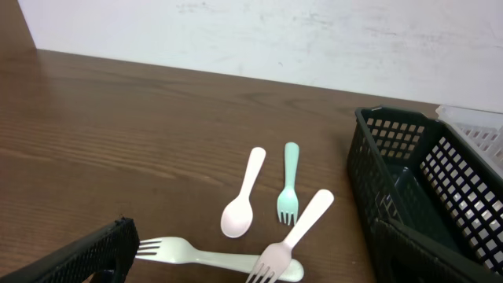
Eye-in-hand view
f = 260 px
How far in the gripper's pointing direction does the white spoon at (238,213) lie beyond the fingertips? Roughly is fine. -> 15 centimetres
How far does the hand need to go straight ahead to be even with the green fork? Roughly is fine. -> 18 centimetres
Pick whichever of the dark basket at (425,184) and the white basket at (477,124) is closer to the fingertips. -> the dark basket
With respect to the gripper, is the green fork located on the left or on the right? -> right
Left or right: which way must the jaws travel to line up with the white spoon at (238,213)? -> left
